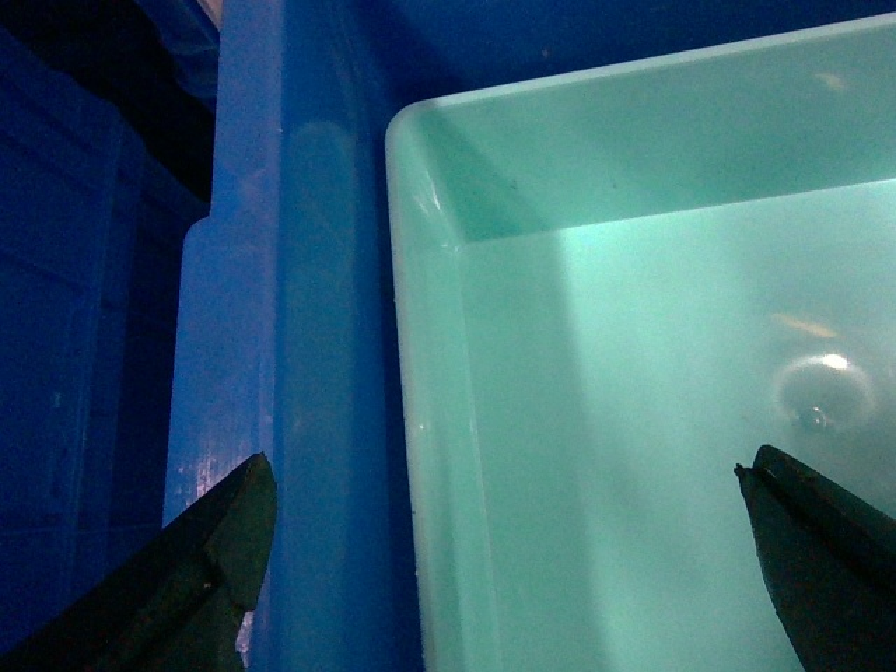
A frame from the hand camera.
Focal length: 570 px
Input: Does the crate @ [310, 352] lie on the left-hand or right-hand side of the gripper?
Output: Looks like left.
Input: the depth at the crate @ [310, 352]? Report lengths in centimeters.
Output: I'd say 12.4 cm.
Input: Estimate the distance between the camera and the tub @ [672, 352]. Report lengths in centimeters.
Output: Looks like 23.9 cm.
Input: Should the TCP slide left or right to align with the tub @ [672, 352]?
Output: Pretty sure it's right.
